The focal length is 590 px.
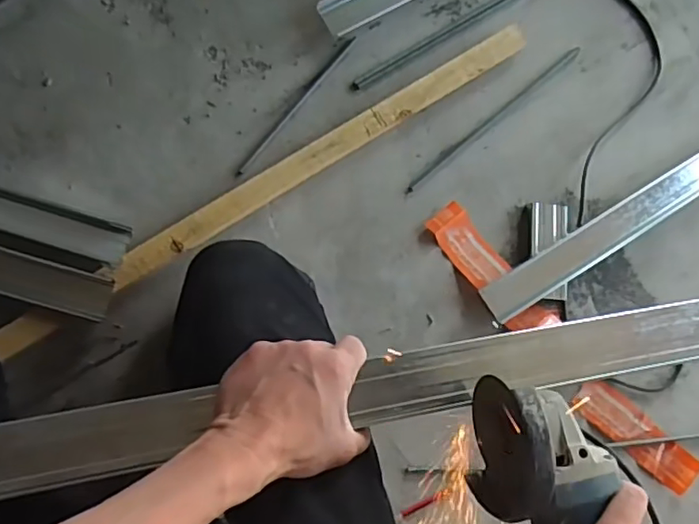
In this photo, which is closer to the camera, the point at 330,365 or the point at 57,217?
the point at 330,365

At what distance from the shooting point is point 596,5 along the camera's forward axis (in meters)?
0.790

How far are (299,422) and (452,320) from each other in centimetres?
34.5

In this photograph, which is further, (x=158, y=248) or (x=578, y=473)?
(x=158, y=248)

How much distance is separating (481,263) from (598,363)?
241 mm

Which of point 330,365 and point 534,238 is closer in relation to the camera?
point 330,365

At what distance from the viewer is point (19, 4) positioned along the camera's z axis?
688 millimetres

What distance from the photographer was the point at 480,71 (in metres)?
0.745

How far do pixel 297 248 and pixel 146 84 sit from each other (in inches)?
10.33

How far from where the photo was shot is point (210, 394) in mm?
454

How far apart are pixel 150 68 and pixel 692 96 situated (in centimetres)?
72.5

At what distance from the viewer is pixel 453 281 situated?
28.62 inches

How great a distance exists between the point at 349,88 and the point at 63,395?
1.584ft

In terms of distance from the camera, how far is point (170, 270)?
2.204 ft

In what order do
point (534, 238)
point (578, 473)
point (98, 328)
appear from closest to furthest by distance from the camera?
point (578, 473), point (98, 328), point (534, 238)

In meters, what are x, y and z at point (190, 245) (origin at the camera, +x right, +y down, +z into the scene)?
(-0.181, -0.018, 0.674)

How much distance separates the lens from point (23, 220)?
64.9 centimetres

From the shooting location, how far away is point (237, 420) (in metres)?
0.420

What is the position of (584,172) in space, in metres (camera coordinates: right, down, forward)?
(0.306, -0.117, 0.758)

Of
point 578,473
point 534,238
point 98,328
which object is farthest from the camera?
point 534,238

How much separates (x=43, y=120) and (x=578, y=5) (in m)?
0.690

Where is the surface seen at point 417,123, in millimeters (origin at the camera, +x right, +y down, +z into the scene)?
(87, -177, 748)

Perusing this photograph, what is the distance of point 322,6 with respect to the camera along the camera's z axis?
71.4 cm
